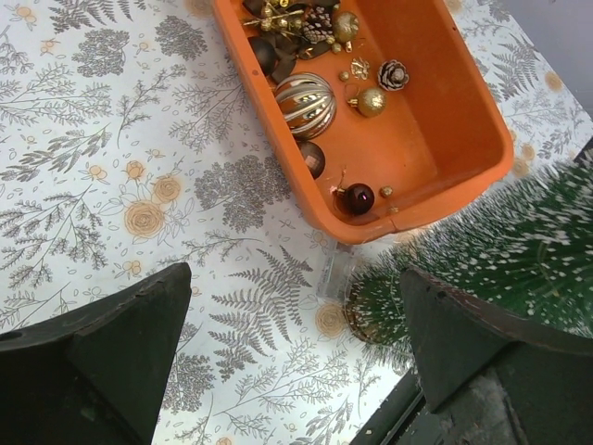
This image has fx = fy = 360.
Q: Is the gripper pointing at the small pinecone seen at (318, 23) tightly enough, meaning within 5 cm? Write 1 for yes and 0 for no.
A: 0
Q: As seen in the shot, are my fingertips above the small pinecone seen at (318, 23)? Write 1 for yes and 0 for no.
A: 0.
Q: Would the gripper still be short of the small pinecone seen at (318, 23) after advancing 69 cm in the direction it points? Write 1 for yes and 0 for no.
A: 0
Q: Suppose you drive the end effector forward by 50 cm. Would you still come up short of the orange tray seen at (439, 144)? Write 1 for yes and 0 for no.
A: 0
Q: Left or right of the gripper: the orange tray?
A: Pretty sure it's right.
